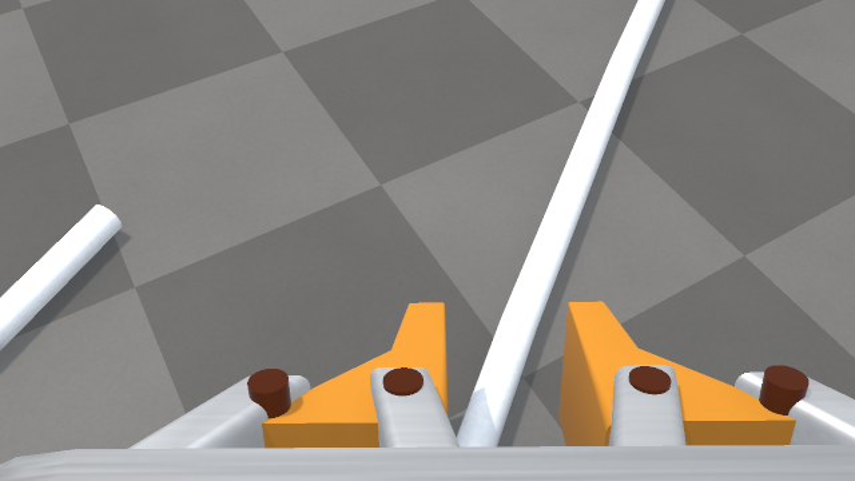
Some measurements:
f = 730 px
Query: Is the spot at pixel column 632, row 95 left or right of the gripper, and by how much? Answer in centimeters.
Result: Right by 3.4 cm
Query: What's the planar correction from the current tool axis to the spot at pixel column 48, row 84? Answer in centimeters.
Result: Left by 9.7 cm, up by 2.2 cm
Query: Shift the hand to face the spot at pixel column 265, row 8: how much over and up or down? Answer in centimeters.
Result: Left by 5.3 cm, up by 3.5 cm
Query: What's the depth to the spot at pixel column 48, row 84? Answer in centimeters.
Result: 16.4 cm
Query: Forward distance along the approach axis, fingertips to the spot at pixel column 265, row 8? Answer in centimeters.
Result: 10.2 cm
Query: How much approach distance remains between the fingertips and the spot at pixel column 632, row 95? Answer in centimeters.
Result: 7.2 cm
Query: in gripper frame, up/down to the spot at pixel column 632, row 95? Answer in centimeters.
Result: Up by 2.1 cm
